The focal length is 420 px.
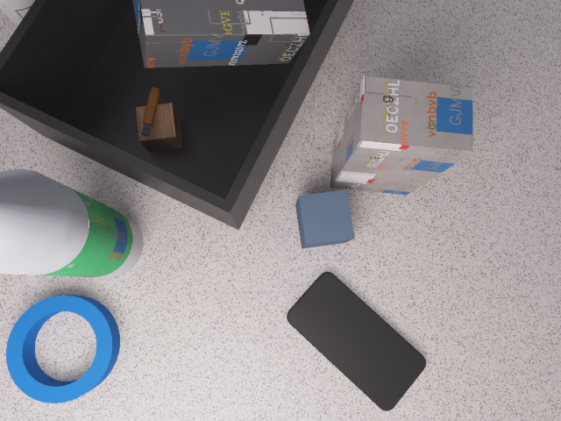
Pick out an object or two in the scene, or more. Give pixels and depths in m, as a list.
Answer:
- phone (357,340): 0.467 m
- box (401,134): 0.342 m
- cube (161,129): 0.466 m

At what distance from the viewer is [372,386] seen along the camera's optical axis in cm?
45.9

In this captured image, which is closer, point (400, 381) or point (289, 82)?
point (289, 82)

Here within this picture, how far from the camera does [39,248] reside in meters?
0.29

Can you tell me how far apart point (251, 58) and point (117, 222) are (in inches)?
8.67

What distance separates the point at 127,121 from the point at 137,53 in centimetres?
9.0

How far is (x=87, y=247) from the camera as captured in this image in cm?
34.4

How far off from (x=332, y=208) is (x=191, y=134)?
19.6 cm

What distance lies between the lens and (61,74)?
18.58 inches

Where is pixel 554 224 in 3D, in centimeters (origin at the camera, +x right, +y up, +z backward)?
(33.4, -1.8, -50.5)

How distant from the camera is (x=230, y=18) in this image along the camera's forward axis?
1.293ft

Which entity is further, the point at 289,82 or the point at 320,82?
the point at 320,82

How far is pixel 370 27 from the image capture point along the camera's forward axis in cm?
54.4

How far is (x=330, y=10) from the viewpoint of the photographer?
412 mm

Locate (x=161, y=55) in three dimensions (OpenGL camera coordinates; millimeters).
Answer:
(-115, 150, -408)

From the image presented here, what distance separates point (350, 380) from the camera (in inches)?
18.15

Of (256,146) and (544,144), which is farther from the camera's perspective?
(544,144)

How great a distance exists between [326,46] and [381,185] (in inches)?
6.95
